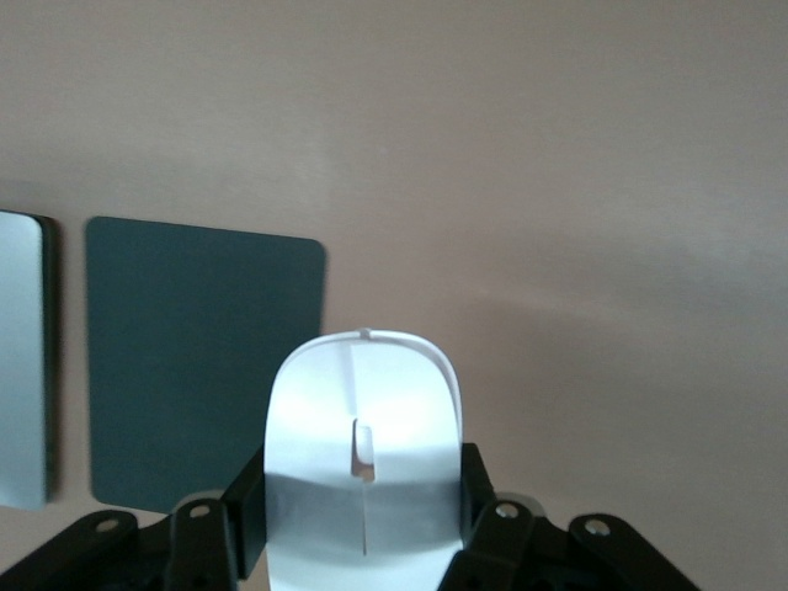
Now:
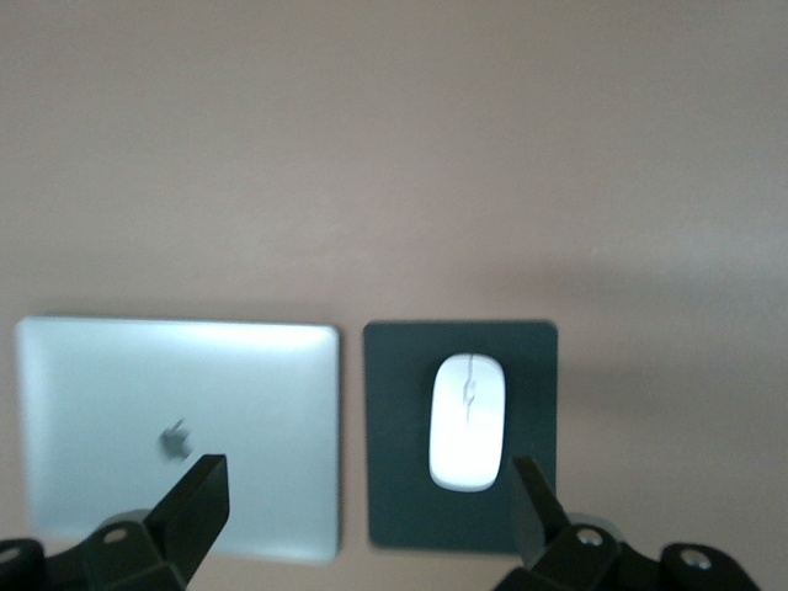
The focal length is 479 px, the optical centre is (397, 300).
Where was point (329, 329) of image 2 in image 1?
[31, 220]
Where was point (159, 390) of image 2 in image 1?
out of view
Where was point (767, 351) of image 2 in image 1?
[592, 319]
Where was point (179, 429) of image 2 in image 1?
out of view
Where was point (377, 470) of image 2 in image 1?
[96, 411]
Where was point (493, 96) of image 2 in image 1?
out of view
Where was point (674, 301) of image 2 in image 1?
[480, 237]
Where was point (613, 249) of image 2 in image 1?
[408, 155]
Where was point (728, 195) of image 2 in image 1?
[569, 96]
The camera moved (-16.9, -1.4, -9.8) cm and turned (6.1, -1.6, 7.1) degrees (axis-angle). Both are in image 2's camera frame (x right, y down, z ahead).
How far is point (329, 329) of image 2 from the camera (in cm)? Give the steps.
Match in image 1: (31, 220)
Lens distortion: small
Corrected for the turn = (31, 220) rotated by (-6.1, 1.6, -7.1) degrees = (50, 316)
Disparity in x = 50 - 329 = -279 px
Pixels from centre = 50 - 397 = -347 px
Depth = (focal length · move right - pixels from centre · move ahead) / disparity = (479 · (-16.9) - (-347) · (-9.8)) / (-279) = (-8095.1 - 3400.6) / (-279) = -11495.7 / (-279) = 41.2 cm
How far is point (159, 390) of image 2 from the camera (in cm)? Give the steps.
Match in image 1: out of view, so can't triangulate
Depth ≈ 42.7 cm
